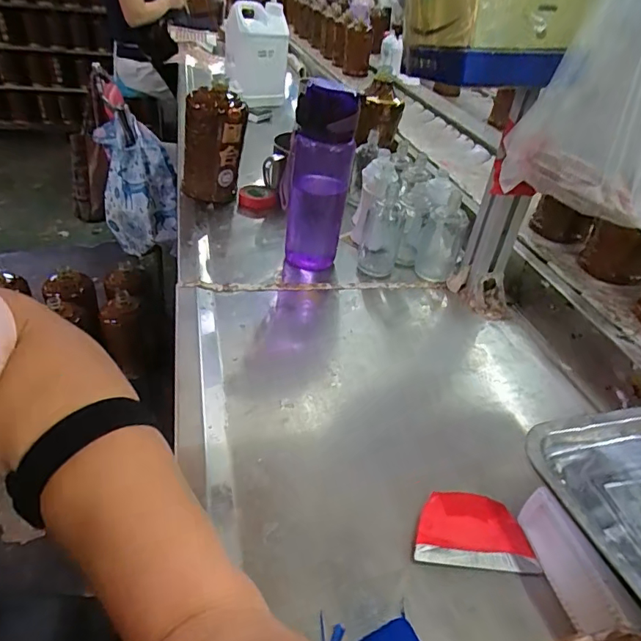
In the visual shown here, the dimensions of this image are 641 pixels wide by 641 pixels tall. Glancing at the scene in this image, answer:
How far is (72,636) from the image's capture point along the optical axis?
33.4 centimetres

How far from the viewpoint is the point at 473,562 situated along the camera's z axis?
0.345m

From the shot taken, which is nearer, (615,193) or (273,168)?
(615,193)

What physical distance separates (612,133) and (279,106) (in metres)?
0.921

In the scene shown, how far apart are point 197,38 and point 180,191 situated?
1.088 m

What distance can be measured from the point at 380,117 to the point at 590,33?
0.416m

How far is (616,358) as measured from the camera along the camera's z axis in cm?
53.2

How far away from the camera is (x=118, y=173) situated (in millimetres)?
944

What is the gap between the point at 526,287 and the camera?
25.86 inches

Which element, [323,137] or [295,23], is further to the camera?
[295,23]

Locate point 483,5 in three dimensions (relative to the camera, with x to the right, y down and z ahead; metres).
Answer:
(0.134, -0.259, 0.394)

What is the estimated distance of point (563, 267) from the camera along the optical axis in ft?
2.253

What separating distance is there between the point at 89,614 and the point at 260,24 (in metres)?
1.116

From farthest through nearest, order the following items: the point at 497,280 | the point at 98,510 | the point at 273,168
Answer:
the point at 273,168 > the point at 497,280 > the point at 98,510

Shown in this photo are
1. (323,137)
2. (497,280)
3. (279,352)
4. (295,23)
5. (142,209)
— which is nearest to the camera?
(323,137)

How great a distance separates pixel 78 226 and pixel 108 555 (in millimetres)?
1927

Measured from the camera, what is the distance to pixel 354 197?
2.801ft

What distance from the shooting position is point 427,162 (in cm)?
77.0

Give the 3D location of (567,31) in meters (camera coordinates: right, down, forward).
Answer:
(0.213, -0.249, 0.412)

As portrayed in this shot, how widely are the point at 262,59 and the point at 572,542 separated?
118.8 centimetres

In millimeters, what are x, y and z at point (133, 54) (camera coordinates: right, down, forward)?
(-761, -1080, 1940)

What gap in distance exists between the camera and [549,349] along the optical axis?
0.604 m

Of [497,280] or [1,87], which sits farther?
[1,87]
